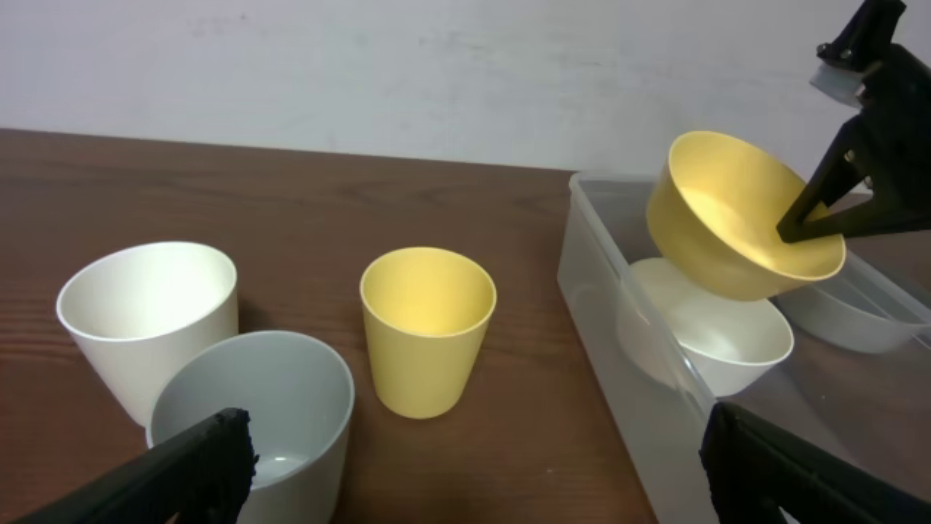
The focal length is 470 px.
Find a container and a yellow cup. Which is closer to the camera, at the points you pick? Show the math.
Container: pixel (845, 398), depth ≈ 35.6 cm
Yellow cup: pixel (428, 291), depth ≈ 30.2 cm
Comparison: 30.2 < 35.6
Closer: yellow cup
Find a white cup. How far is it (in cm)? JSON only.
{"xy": [147, 307], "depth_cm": 26.7}
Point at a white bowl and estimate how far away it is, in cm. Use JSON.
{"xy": [732, 334], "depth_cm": 35.3}
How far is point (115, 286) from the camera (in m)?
0.25
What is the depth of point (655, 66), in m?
0.56
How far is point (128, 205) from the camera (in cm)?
43.6
